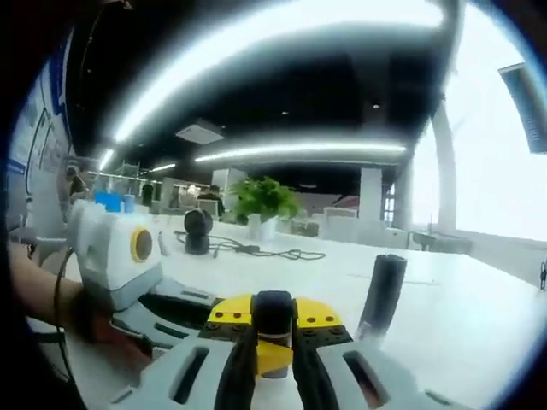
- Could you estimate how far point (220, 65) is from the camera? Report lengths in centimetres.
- 164.0 centimetres
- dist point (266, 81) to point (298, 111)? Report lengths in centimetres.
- 83.7 centimetres
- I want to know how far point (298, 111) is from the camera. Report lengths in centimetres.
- 267.6 centimetres
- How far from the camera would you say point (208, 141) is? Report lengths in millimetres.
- 3693 millimetres
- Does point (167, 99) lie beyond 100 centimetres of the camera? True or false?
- True
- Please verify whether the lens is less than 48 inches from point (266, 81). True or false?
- False
